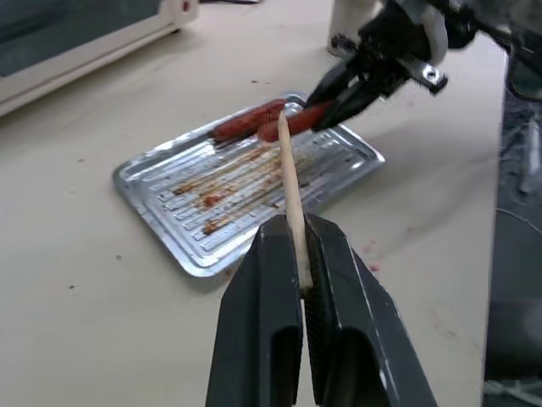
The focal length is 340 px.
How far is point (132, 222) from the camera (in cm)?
26.6
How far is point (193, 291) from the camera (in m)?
0.228
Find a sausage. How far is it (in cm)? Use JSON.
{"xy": [243, 125], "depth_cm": 32.8}
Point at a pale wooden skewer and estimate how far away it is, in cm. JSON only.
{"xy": [292, 199], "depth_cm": 10.7}
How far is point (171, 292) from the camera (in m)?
0.226
